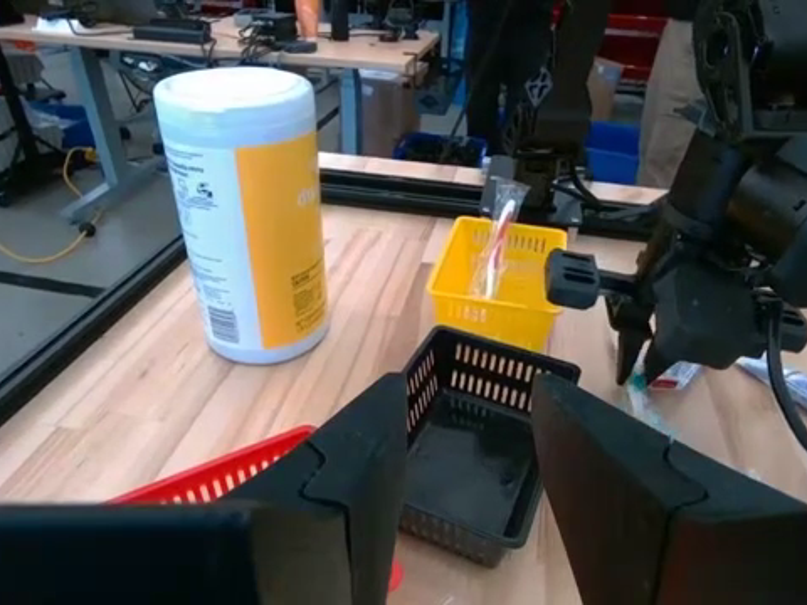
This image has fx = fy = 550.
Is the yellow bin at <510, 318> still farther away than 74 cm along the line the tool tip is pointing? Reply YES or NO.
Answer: NO
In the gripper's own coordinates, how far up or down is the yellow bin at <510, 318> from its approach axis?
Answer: Move the gripper 10.8 cm down.
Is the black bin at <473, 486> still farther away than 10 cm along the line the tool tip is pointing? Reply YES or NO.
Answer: YES
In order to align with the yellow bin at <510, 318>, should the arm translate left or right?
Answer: Right, no doubt.
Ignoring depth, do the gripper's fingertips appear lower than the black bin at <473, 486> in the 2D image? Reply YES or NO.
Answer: NO.
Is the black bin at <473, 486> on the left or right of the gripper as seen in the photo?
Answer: Pretty sure it's right.
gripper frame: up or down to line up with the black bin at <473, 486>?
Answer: The gripper should go down.
